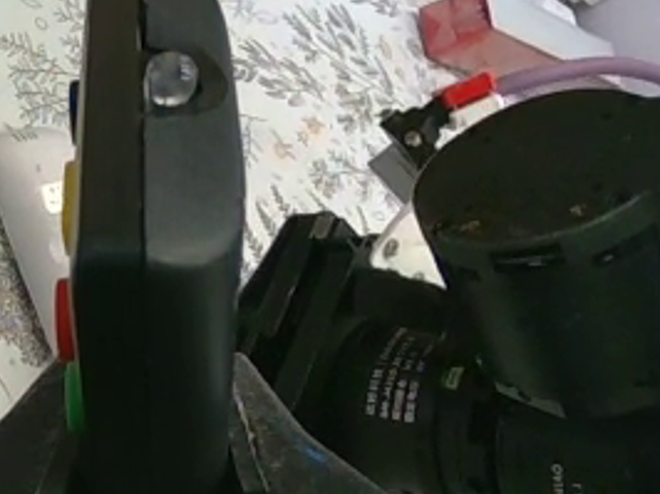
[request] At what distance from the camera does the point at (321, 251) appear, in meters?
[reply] 0.315 m.
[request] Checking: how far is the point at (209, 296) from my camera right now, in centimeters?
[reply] 7.4 cm.
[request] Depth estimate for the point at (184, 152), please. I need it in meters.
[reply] 0.076 m.
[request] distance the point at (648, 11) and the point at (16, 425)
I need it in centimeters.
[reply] 99.6 cm.
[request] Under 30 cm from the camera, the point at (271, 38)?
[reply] No.
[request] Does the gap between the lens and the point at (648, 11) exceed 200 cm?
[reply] No.
